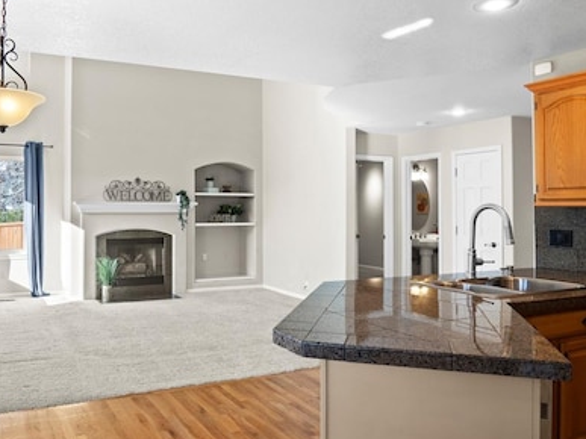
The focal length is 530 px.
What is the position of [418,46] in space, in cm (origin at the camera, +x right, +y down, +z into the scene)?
(82, -115, 361)

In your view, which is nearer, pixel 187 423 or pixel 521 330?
pixel 521 330

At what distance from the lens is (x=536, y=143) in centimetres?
376

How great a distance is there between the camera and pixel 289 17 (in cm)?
295

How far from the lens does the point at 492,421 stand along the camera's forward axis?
1.66m

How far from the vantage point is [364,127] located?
713cm

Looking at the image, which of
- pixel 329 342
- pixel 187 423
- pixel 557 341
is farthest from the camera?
pixel 187 423

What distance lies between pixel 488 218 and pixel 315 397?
3.75m

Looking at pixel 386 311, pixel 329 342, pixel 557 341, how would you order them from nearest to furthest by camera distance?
pixel 329 342 < pixel 386 311 < pixel 557 341

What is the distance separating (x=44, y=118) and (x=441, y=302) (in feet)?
23.0

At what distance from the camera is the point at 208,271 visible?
353 inches

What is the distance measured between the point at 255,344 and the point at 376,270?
4.39 m

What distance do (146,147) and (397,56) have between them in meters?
5.31

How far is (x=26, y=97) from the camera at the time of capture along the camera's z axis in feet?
9.18

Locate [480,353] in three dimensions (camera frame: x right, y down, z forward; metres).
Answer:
(0.52, 0.38, 1.60)

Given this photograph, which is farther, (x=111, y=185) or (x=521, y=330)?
(x=111, y=185)

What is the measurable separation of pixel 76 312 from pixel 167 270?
189 cm

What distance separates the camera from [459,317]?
6.98 ft

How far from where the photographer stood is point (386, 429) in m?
1.75

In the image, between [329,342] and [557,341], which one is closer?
[329,342]

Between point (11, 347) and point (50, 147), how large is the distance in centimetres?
373

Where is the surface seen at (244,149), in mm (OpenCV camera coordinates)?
(-848, -1213, 9065)

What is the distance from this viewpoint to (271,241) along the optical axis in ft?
29.1
